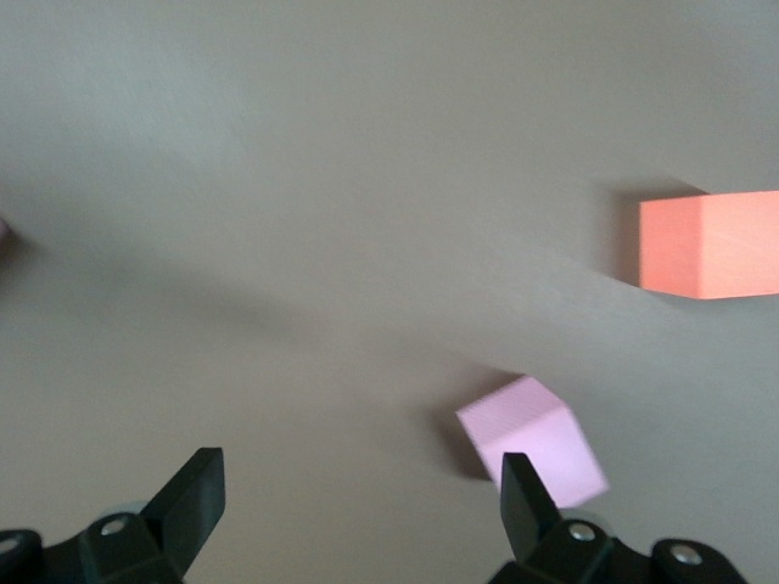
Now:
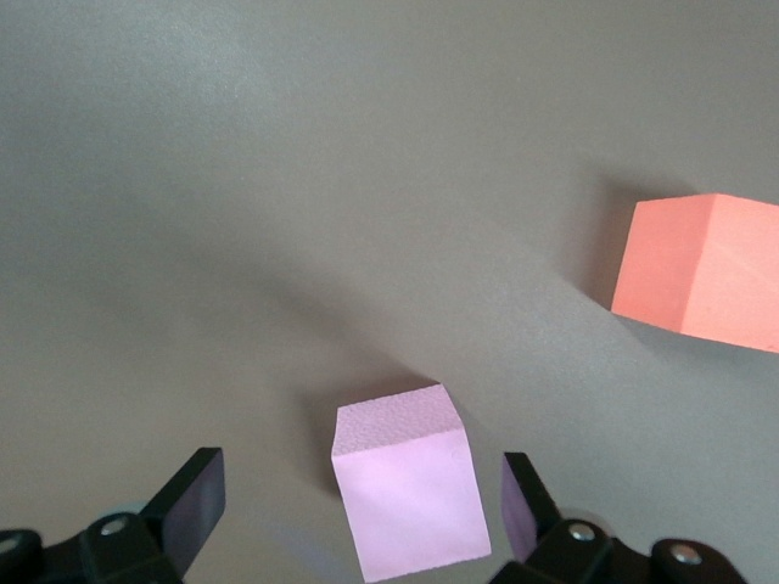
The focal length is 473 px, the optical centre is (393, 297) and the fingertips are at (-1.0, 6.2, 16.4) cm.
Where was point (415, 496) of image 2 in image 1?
[549, 461]
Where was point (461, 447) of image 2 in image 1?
[567, 419]
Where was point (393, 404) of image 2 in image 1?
[500, 399]
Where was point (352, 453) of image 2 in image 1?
[489, 442]
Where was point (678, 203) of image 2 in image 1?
[673, 203]
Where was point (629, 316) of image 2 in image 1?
[657, 290]
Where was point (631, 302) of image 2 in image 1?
[655, 280]
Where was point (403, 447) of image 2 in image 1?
[525, 428]
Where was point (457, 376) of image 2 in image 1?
[539, 366]
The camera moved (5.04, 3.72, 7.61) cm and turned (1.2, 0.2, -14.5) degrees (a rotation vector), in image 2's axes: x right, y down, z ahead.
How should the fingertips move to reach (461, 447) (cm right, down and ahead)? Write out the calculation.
Match in image 1: (567, 419)
Lens distortion: small
Corrected for the turn = (567, 419) rotated by (-1.2, -0.2, 14.5) degrees = (529, 469)
Disparity in x = 529 − 461 = 68 px
Pixels from centre = 529 − 393 = 136 px
Depth = (focal length × move right − pixels from centre × move ahead) ÷ disparity = (473 × 5.04 − 136 × 7.61) ÷ 68 = (2383.92 − 1034.96) ÷ 68 = 1348.96 ÷ 68 = 19.8 cm
Right of the camera = (x − centre x) × depth ÷ focal length = (461 − 393) × 19.8 ÷ 473 = 2.8 cm
Down from the camera = (y − centre y) × depth ÷ focal length = (447 − 297) × 19.8 ÷ 473 = 6.3 cm
From the fingertips = (right, down, depth) − fingertips = (2.8, 6.3, 19.8) − (-1.0, 6.2, 16.4) = (3.8, 0.1, 3.4) cm
Between the fingers? no
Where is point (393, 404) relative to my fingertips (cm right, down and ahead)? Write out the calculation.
Match in image 1: (500, 399)
Lens distortion: small
Corrected for the turn = (500, 399) rotated by (-1.2, -0.2, 14.5) degrees = (469, 433)
Disparity in x = 469 − 393 = 76 px
Pixels from centre = 469 − 393 = 76 px
Depth = (focal length × move right − pixels from centre × move ahead) ÷ disparity = (473 × 5.04 − 76 × 7.61) ÷ 76 = (2383.92 − 578.36) ÷ 76 = 1805.56 ÷ 76 = 23.8 cm
Right of the camera = (x − centre x) × depth ÷ focal length = (393 − 393) × 23.8 ÷ 473 = 0.0 cm
Down from the camera = (y − centre y) × depth ÷ focal length = (404 − 297) × 23.8 ÷ 473 = 5.4 cm
From the fingertips = (right, down, depth) − fingertips = (0.0, 5.4, 23.8) − (-1.0, 6.2, 16.4) = (1.0, -0.8, 7.4) cm
Between the fingers? no
